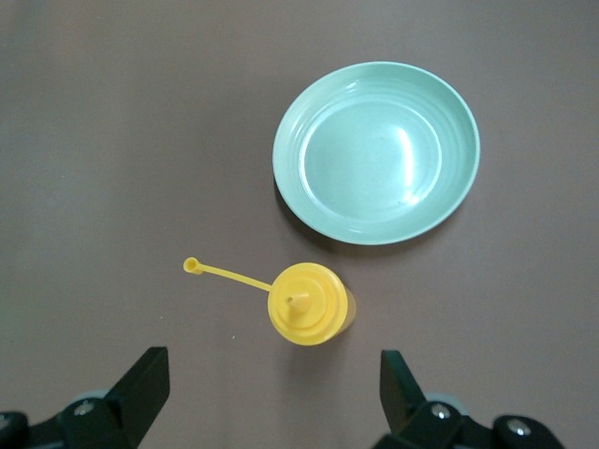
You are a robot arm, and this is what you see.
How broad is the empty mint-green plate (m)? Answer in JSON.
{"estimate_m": 0.200}

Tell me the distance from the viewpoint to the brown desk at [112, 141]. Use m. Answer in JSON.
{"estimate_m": 0.454}

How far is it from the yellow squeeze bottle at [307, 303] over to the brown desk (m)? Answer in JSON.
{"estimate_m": 0.383}

